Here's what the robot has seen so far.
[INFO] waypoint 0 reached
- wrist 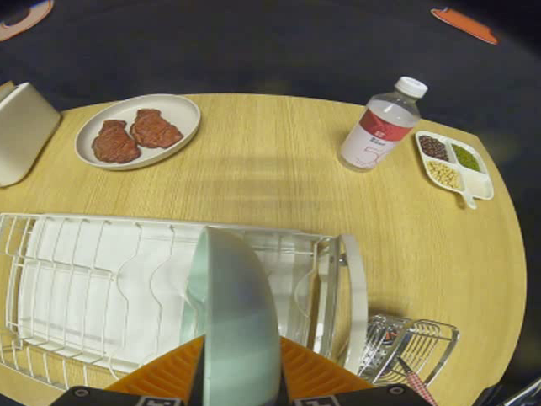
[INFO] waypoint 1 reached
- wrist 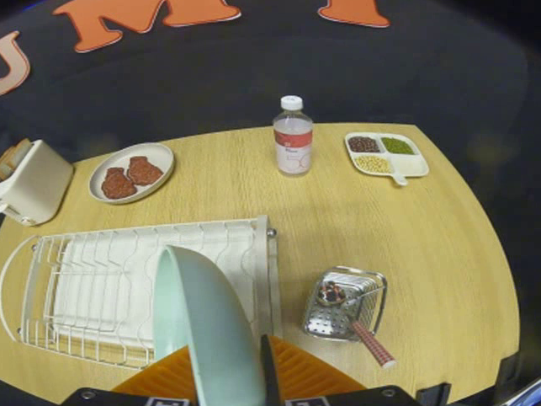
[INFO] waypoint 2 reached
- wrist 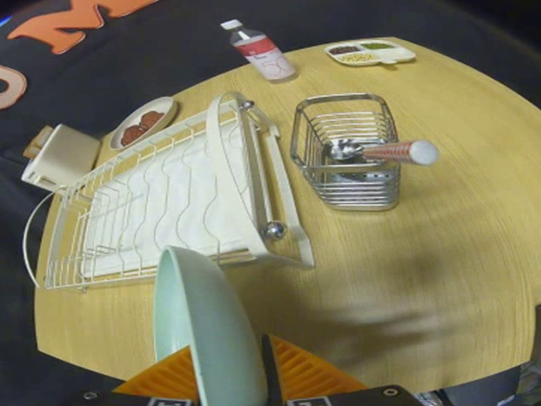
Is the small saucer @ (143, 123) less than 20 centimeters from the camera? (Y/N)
N

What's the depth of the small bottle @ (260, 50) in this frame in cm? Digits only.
38.6

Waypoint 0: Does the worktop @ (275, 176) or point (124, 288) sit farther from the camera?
worktop @ (275, 176)

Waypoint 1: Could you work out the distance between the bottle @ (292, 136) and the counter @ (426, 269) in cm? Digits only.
31.7

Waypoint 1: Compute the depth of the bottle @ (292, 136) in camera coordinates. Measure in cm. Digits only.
40.0

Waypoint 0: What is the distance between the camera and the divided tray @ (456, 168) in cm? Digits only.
38.2

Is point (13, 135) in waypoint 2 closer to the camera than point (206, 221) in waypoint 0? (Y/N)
N

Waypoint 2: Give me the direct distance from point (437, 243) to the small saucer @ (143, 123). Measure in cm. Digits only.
58.5

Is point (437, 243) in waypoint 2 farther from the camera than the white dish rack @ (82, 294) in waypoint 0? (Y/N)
N

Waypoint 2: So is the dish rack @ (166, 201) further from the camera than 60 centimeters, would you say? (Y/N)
N

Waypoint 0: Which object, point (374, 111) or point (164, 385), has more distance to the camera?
point (374, 111)

